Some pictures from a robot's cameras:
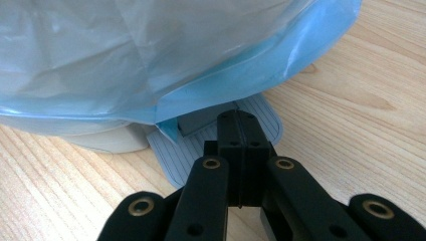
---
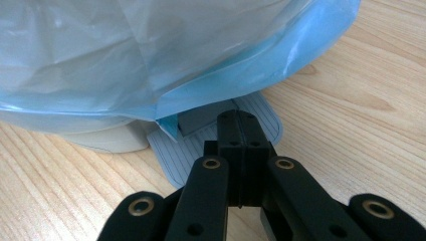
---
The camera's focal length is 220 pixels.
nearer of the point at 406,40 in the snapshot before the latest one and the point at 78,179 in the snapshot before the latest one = point at 78,179 in the snapshot before the latest one
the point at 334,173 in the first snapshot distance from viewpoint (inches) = 4.7
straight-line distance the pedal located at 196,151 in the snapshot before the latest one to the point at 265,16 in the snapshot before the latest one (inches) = 2.7
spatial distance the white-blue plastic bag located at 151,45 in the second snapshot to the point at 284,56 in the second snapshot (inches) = 2.0
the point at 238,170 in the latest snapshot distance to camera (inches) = 3.1
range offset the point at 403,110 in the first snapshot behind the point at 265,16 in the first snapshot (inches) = 2.7
